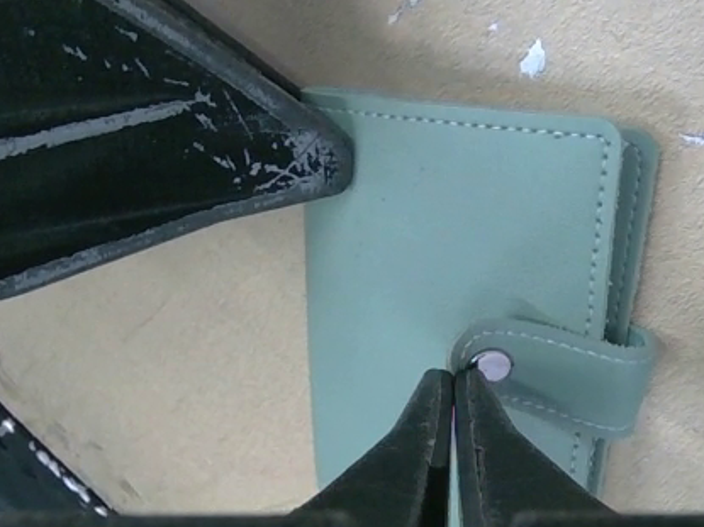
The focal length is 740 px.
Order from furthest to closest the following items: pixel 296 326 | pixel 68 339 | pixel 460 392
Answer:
pixel 68 339 → pixel 296 326 → pixel 460 392

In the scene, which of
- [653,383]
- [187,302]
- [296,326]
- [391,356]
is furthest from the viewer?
[187,302]

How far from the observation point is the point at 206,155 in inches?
5.70

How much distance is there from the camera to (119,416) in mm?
269

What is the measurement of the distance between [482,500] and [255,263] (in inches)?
5.48

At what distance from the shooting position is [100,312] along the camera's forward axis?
255 millimetres

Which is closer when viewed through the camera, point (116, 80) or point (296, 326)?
point (116, 80)

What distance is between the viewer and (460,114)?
149 mm

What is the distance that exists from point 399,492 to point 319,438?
121 mm

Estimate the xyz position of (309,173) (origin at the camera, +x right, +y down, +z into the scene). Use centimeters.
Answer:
(-0.8, -1.9, 15.9)

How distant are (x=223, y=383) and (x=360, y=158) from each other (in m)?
0.099

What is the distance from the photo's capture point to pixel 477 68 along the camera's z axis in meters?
0.156

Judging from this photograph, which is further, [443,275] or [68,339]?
[68,339]

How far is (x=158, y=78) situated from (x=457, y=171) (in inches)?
2.29

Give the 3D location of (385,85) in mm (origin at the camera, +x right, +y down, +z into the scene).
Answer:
(8, -40, 169)

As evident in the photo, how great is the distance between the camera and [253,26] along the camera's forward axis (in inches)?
7.28

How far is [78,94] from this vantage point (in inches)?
5.13

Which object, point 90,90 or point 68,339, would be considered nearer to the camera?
point 90,90

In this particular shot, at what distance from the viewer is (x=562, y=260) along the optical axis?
0.141m

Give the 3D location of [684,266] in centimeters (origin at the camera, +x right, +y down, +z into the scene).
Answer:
(6.8, 0.0, 14.4)

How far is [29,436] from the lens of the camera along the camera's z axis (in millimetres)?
304

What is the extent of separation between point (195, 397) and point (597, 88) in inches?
6.29

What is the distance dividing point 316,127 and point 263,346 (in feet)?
0.273
